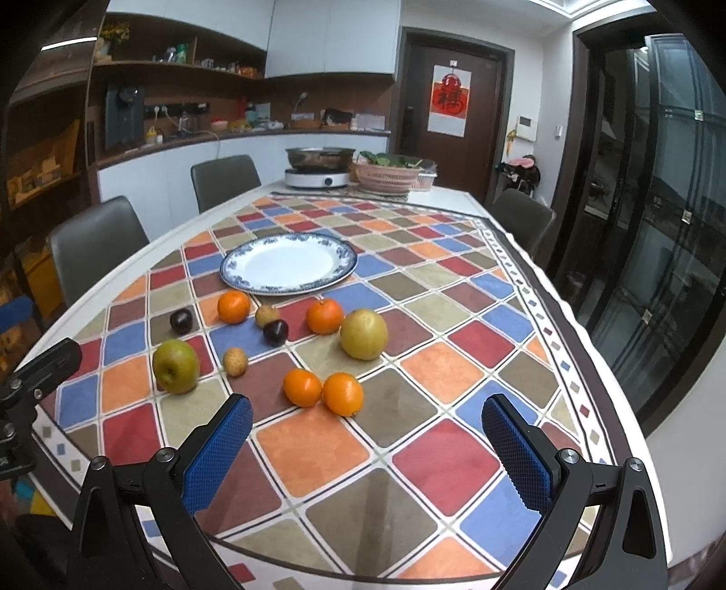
(1) What depth would a depth sensor at the camera report for the spot at [505, 475]? Use meters. Tell me briefly.
Solution: Estimated at 0.179 metres.
(2) What depth would a depth sensor at the camera report for the spot at [414, 184]? Use meters. Tell me briefly.
Solution: Estimated at 1.030 metres.
(3) What depth would a depth sensor at the camera report for the spot at [131, 323]? Use meters. Tell me briefly.
Solution: Estimated at 0.281 metres.
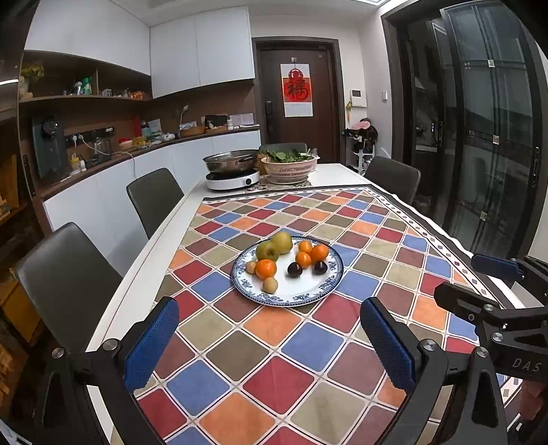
(4) What depth would a depth sensor at the camera report for the spot at [181, 250]? Use meters. Tell me briefly.
Solution: Estimated at 0.528 metres.
(5) What depth would a depth sensor at the camera report for the spot at [435, 108]? Use meters. Tell me briefly.
Solution: Estimated at 1.894 metres.
(6) What depth would a depth sensor at the camera report for the spot at [276, 395]? Use meters. Tell me briefly.
Solution: Estimated at 0.206 metres.
